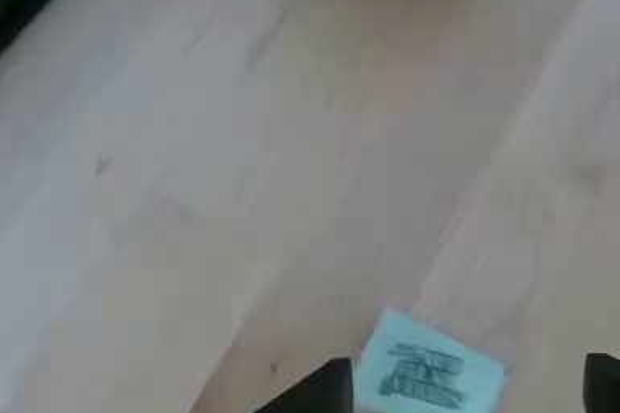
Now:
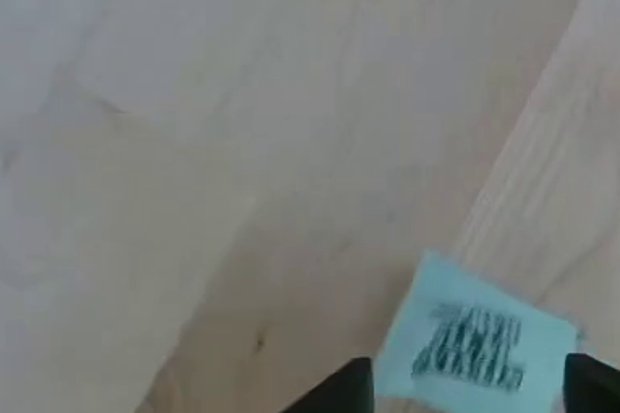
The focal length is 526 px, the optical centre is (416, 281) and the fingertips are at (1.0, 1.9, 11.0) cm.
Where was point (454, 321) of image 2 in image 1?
[410, 358]
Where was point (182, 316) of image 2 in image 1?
[220, 350]
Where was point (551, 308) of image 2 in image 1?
[484, 351]
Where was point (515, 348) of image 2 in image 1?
[458, 379]
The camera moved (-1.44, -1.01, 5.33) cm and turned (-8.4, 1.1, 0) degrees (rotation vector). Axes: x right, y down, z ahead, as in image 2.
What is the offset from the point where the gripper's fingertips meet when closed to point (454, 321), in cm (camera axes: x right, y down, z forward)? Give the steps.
In image 1: (410, 358)
Lens distortion: small
With the camera's turn undone = (410, 358) rotated by (8.4, -1.1, 0) degrees = (400, 280)
Shift in x = 400 − 454 = -54 px
Pixels from centre = 400 − 416 = -16 px
Depth = (focal length × move right − pixels from centre × move ahead) ÷ shift = (526 × (-1.44) − (-16) × 5.33) ÷ (-54) = (-757.44 − (-85.28)) ÷ (-54) = -672.16 ÷ (-54) = 12.4 cm
Right of the camera = (x − centre x) × depth ÷ focal length = (454 − 416) × 12.4 ÷ 526 = 0.9 cm
Down from the camera = (y − centre y) × depth ÷ focal length = (321 − 281) × 12.4 ÷ 526 = 0.9 cm
From the fingertips = (right, down, depth) − fingertips = (0.9, 0.9, 12.4) − (1.0, 1.9, 11.0) = (-0.1, -1.0, 1.4) cm
Is that point where the fingertips would close? no
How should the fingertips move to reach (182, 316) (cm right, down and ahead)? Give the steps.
In image 1: (220, 350)
Lens distortion: small
With the camera's turn undone = (220, 350) rotated by (8.4, -1.1, 0) degrees = (210, 273)
Shift in y = 273 − 316 = -43 px
Pixels from centre = 273 − 281 = -8 px
Depth = (focal length × move down − pixels from centre × move ahead) ÷ shift = (526 × (-1.01) − (-8) × 5.33) ÷ (-43) = (-531.26 − (-42.64)) ÷ (-43) = -488.62 ÷ (-43) = 11.4 cm
Right of the camera = (x − centre x) × depth ÷ focal length = (182 − 416) × 11.4 ÷ 526 = -5.1 cm
Down from the camera = (y − centre y) × depth ÷ focal length = (316 − 281) × 11.4 ÷ 526 = 0.8 cm
From the fingertips = (right, down, depth) − fingertips = (-5.1, 0.8, 11.4) − (1.0, 1.9, 11.0) = (-6.1, -1.1, 0.4) cm
Is that point where the fingertips would close? no
